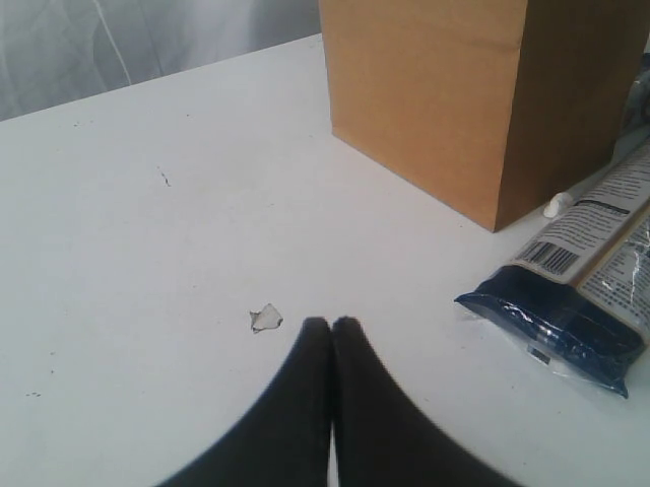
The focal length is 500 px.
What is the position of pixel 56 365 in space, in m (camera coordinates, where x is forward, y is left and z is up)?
(0.311, 0.164, -0.089)

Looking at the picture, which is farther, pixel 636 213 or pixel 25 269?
pixel 25 269

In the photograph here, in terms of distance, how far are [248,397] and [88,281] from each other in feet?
0.553

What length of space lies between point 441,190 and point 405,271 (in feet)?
0.268

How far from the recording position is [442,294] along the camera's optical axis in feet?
1.051

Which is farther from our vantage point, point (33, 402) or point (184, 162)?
point (184, 162)

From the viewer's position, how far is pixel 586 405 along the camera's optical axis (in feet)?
0.829

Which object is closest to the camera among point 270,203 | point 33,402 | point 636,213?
point 33,402

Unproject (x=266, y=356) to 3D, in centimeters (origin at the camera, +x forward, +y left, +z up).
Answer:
(29.8, 3.4, -8.1)

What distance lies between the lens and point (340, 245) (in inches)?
14.54

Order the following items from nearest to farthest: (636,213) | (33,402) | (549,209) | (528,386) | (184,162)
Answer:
(528,386) < (33,402) < (636,213) < (549,209) < (184,162)

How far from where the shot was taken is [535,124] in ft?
1.038

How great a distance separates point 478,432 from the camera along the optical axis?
24.7 centimetres

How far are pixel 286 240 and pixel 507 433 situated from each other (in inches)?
7.86

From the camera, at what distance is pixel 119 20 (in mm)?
709

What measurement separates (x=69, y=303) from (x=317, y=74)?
15.98 inches

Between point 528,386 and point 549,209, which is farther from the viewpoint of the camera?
point 549,209

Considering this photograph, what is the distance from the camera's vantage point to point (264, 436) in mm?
70

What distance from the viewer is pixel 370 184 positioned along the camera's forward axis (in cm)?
42.8

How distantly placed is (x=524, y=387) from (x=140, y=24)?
694mm

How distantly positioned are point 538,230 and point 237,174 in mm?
262

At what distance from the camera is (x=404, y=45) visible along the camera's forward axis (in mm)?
341

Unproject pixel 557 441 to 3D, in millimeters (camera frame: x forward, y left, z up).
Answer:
(240, -111, -105)
